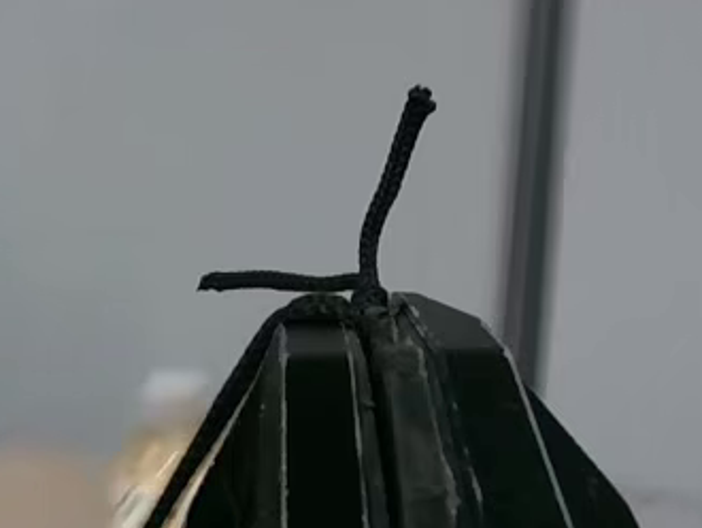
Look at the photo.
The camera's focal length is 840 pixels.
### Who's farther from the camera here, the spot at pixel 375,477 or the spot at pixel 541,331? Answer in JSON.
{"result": "spot at pixel 541,331"}

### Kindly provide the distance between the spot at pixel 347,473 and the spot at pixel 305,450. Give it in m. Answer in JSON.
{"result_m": 0.004}

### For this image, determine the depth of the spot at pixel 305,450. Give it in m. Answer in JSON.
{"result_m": 0.066}

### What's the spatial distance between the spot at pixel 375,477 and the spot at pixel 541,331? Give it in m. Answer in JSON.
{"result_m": 0.713}

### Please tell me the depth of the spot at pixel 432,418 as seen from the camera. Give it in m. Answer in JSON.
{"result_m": 0.070}

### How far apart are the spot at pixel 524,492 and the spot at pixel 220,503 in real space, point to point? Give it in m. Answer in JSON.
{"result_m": 0.023}

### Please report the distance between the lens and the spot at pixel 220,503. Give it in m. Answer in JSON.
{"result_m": 0.065}

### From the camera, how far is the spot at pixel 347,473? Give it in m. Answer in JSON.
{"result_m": 0.065}

